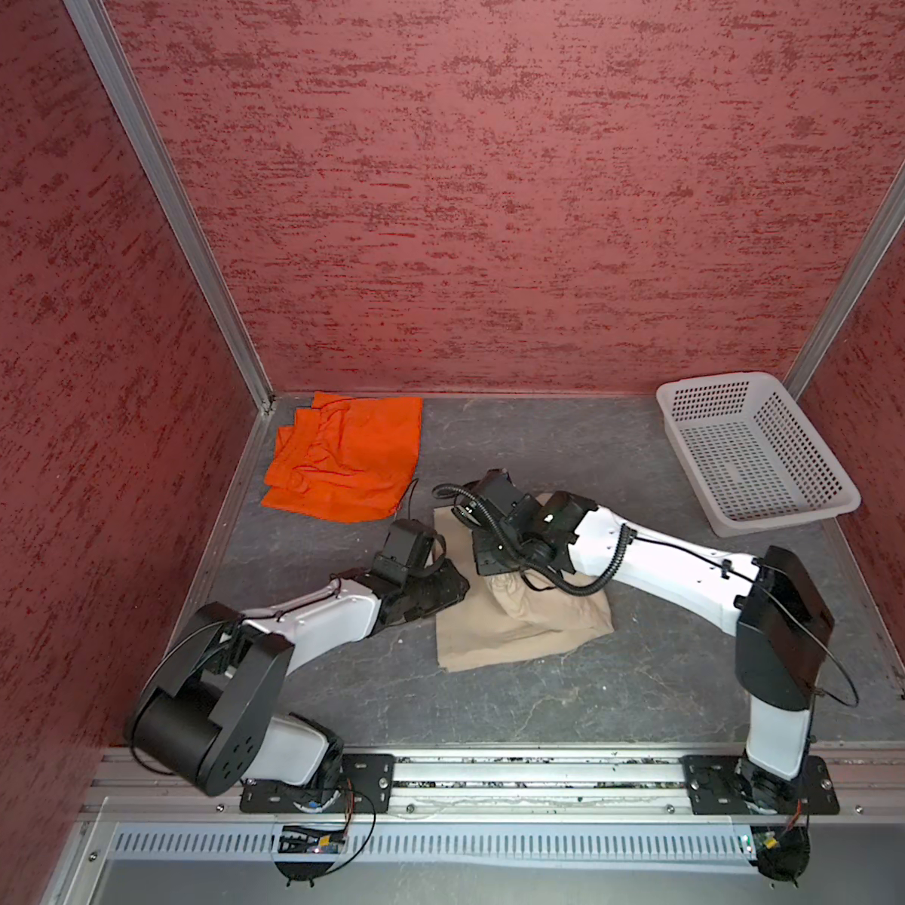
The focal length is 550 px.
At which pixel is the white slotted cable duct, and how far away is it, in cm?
(246, 845), 71.3 cm
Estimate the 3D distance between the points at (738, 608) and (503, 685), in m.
0.479
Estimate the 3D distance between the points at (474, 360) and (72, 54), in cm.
76.5
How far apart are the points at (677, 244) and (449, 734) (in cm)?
89.5
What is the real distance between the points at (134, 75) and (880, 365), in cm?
128.2
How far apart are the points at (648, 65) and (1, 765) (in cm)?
119.2
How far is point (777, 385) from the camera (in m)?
1.138
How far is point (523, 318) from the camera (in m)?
1.109
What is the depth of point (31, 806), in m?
0.657
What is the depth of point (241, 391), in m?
1.202
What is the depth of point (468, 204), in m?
0.919
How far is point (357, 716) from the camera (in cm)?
81.1
